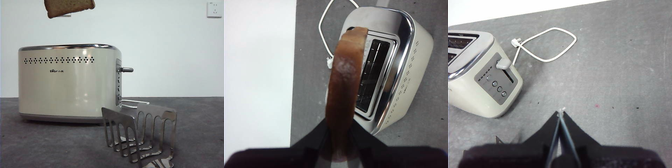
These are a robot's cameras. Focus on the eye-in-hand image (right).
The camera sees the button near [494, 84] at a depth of 37 cm.
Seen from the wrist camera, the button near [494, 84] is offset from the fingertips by 16 cm to the left.
